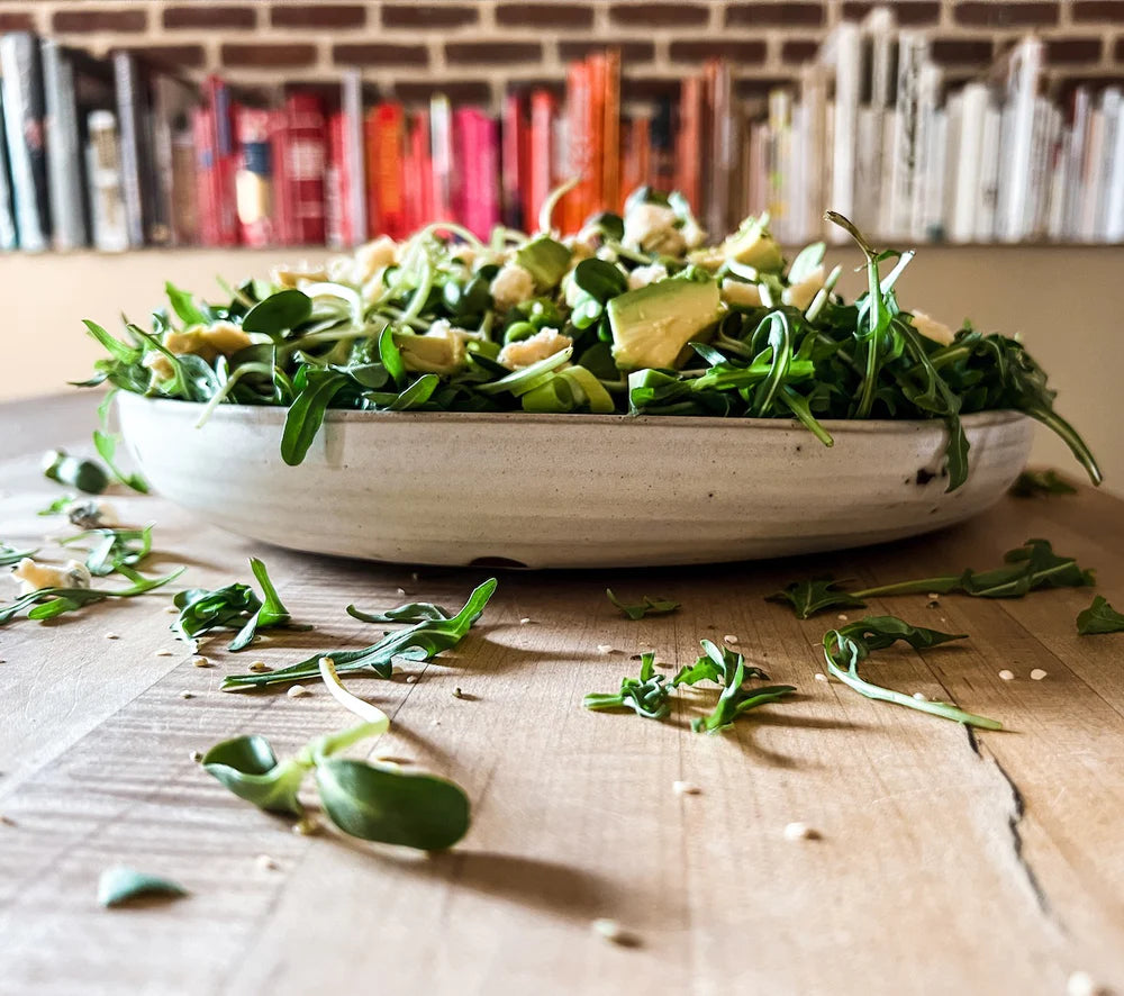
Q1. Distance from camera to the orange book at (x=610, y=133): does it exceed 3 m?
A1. No.

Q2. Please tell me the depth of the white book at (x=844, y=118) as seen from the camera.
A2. 1.79 m.

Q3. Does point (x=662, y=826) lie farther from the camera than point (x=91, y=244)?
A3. No.

